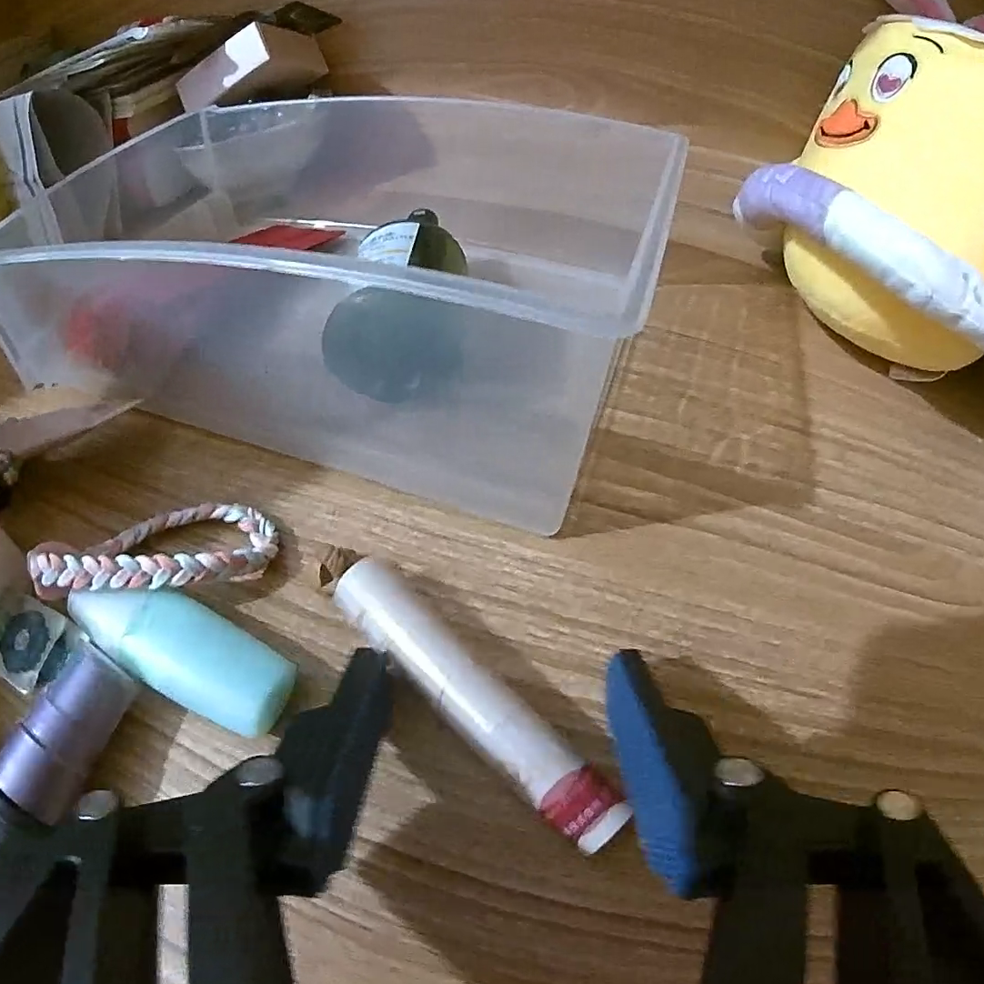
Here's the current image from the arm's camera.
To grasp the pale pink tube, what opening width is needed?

1.4 cm

